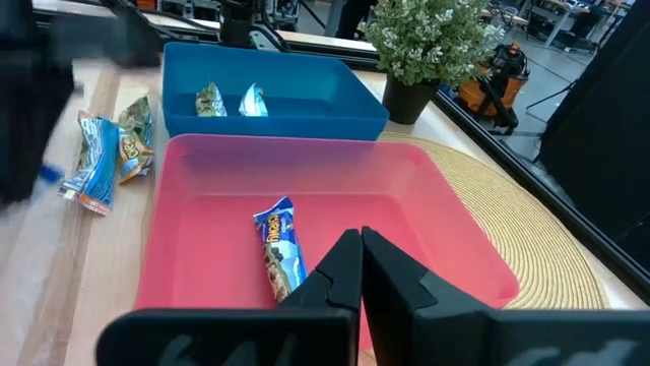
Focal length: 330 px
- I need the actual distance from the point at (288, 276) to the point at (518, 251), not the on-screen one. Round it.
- 11 inches
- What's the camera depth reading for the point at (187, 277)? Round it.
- 10 inches
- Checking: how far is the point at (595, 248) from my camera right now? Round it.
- 16 inches
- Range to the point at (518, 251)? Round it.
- 15 inches
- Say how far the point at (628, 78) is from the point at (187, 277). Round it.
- 101 inches
